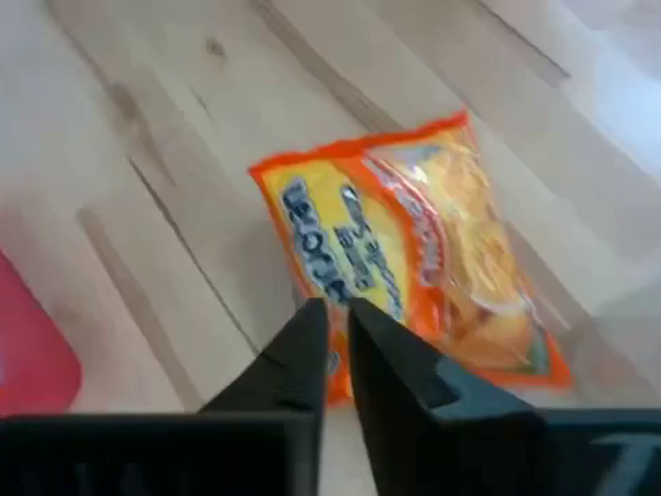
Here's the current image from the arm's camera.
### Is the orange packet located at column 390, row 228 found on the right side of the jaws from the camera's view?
Yes

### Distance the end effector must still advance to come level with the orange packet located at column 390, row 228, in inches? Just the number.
3.6

